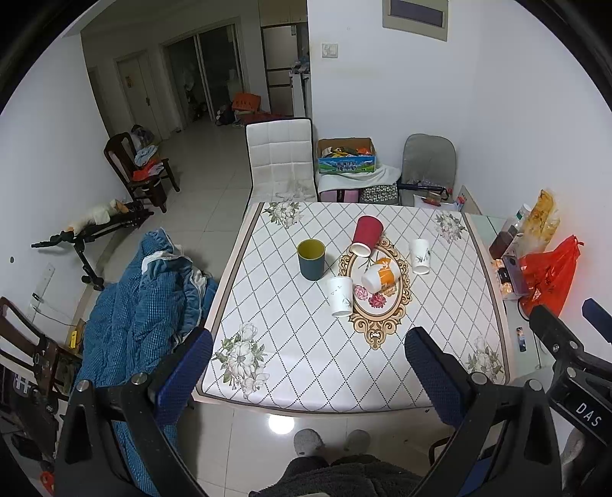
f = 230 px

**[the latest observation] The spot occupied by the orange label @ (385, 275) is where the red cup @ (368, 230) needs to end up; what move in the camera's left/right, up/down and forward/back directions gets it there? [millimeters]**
right 21 mm, then down 128 mm, then back 96 mm

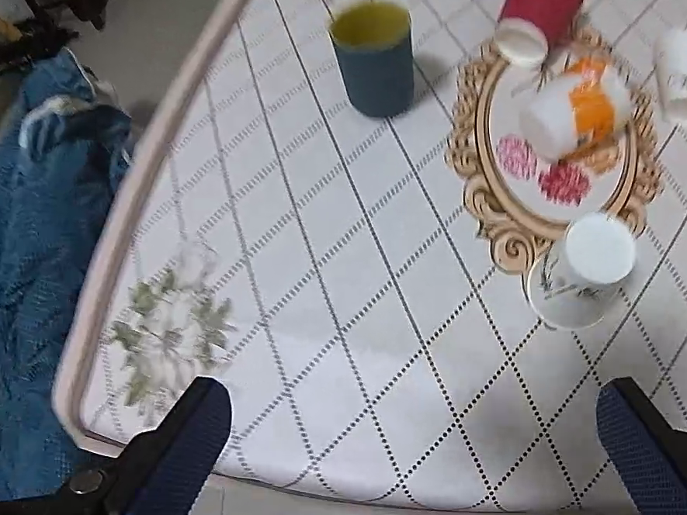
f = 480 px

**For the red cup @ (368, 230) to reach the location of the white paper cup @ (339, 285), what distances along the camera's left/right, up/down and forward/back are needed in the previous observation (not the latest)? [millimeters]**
left 104 mm, then down 153 mm, then back 106 mm

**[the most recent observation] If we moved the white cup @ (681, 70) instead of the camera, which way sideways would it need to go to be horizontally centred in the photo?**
left

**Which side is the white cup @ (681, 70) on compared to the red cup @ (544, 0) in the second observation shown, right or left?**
right

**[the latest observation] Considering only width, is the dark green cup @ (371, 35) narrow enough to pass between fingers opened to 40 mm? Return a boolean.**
false

